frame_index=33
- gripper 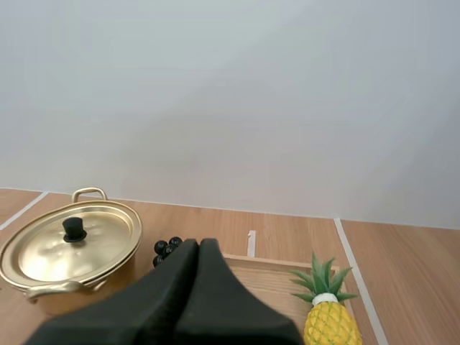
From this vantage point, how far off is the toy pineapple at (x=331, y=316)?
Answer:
Around 290 mm.
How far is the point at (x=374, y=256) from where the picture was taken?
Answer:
Around 461 mm.
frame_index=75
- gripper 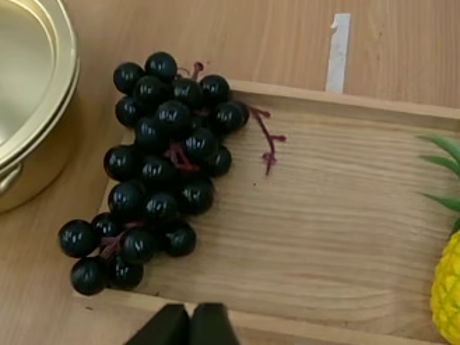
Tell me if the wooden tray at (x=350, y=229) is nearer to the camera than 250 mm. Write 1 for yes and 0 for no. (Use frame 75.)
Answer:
0
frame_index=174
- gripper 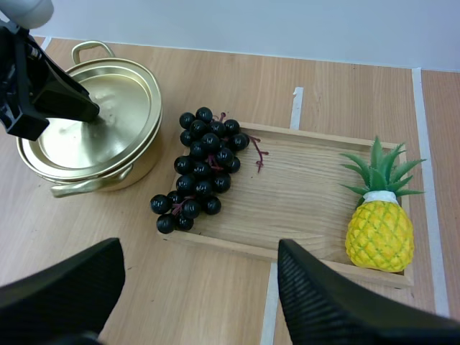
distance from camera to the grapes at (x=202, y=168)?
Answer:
Around 300 mm.
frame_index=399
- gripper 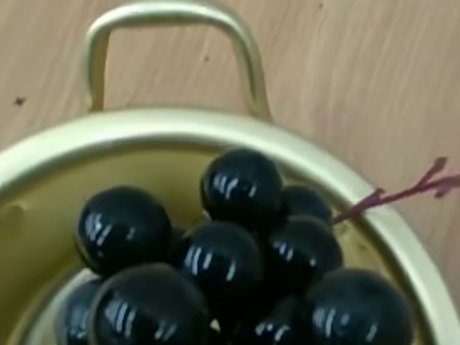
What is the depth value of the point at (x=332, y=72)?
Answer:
Around 274 mm.
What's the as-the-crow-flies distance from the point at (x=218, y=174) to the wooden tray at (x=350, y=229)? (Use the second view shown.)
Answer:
Around 87 mm.
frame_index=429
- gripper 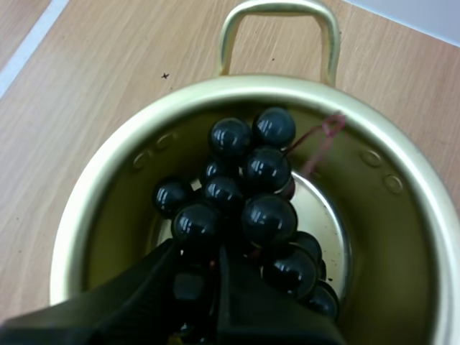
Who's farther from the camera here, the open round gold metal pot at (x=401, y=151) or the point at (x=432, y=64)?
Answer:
The point at (x=432, y=64).
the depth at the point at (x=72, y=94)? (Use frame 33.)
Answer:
Around 484 mm.
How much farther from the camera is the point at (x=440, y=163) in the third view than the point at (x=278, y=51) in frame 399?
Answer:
62 mm.
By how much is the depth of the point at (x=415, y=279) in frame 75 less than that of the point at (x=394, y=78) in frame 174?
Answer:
89 mm.
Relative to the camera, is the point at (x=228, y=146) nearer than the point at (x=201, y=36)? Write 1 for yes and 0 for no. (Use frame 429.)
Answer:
1
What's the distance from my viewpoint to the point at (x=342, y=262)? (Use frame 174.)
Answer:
Around 291 mm.
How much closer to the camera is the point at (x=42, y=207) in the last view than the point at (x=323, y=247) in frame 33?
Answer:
296 mm.
